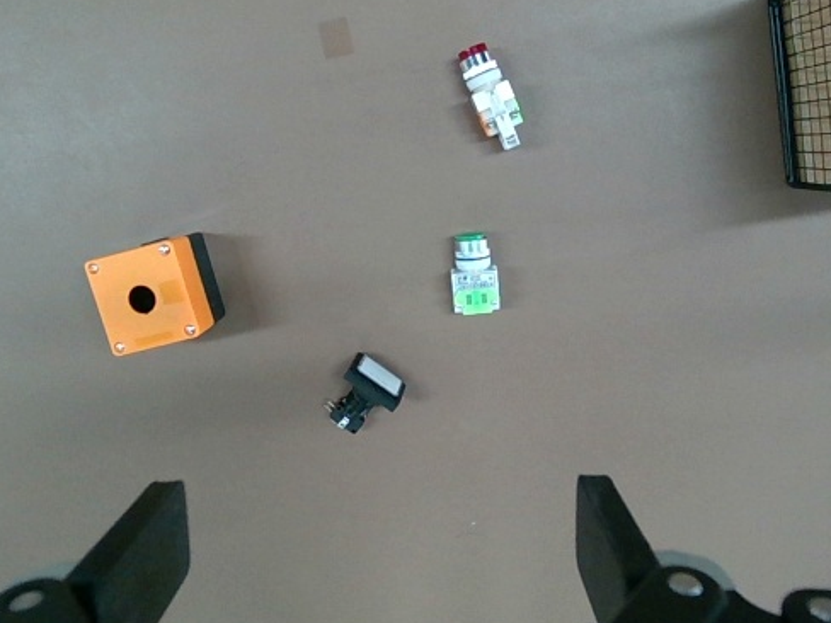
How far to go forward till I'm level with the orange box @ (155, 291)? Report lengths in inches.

~13.1 in

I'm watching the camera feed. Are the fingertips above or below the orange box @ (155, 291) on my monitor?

below

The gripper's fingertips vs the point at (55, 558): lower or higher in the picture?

higher

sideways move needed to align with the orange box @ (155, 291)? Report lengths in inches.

7.7 in to the left

